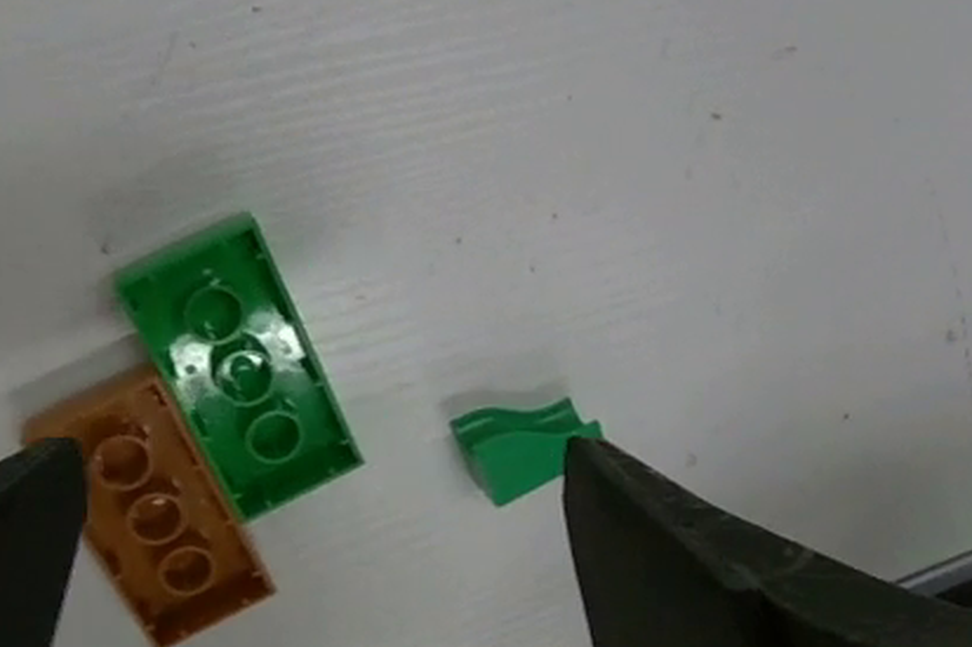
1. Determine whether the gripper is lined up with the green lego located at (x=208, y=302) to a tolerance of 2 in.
yes
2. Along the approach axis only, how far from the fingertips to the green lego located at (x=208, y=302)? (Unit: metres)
approx. 0.048 m
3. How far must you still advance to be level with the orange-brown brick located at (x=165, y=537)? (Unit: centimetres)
approx. 1.7 cm
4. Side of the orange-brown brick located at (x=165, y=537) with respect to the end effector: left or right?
left
